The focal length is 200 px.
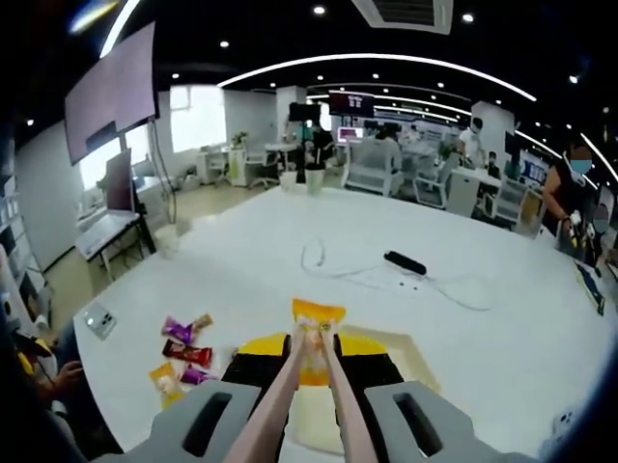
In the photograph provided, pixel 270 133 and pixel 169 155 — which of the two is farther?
pixel 270 133

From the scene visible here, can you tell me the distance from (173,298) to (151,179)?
2.254 meters

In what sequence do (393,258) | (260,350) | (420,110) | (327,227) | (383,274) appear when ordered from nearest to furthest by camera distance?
(260,350) < (383,274) < (393,258) < (327,227) < (420,110)

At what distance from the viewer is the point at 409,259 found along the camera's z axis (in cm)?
46.8

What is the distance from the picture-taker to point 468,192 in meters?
1.933

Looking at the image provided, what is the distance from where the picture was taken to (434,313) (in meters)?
0.334

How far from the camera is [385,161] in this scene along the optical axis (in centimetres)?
169.5

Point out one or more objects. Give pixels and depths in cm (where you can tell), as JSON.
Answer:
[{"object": "black cable", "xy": [406, 263]}, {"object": "orange snack packet", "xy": [316, 318], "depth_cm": 13.4}]

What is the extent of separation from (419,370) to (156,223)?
2657 mm

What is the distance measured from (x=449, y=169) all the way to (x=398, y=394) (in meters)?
2.493

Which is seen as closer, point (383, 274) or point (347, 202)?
point (383, 274)

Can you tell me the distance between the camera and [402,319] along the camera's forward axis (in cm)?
33.1

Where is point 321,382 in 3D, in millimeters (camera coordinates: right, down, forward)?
(6, 92, 107)

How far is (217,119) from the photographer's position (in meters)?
4.161

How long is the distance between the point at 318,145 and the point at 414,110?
3384 mm

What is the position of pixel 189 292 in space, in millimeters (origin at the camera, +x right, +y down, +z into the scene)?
(-272, 120, 385)

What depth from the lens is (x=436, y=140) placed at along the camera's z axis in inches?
155.02

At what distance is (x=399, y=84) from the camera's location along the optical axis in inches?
143.63
